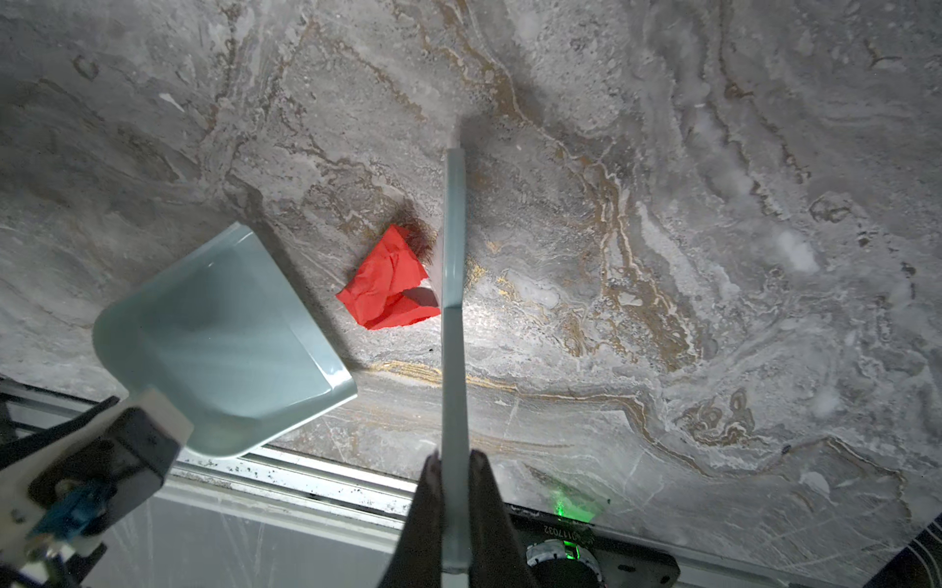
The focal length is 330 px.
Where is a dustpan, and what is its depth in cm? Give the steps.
Position in the image: (217, 337)
Edges: (161, 272), (272, 438)
Size in the image = √((272 − 161)² + (438 − 272)²) = 200 px
Real size ≈ 13.5 cm
Depth = focal length × real size ÷ size in the image = 330 × 13.5 ÷ 200 = 22.3 cm
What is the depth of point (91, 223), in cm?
22.8
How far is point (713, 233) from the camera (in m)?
0.195
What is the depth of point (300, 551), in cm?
32.3
